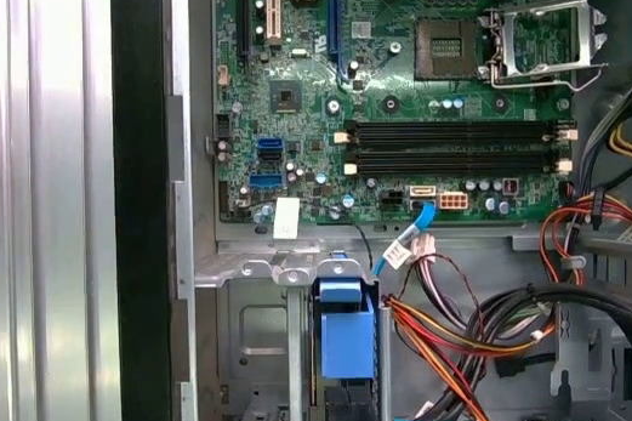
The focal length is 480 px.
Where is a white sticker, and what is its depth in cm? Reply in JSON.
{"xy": [288, 206], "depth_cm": 27.6}
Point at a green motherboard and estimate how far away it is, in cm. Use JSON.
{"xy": [358, 109], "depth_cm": 32.9}
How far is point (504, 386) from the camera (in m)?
0.352
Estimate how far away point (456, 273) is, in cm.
34.3
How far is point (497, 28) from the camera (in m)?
0.323
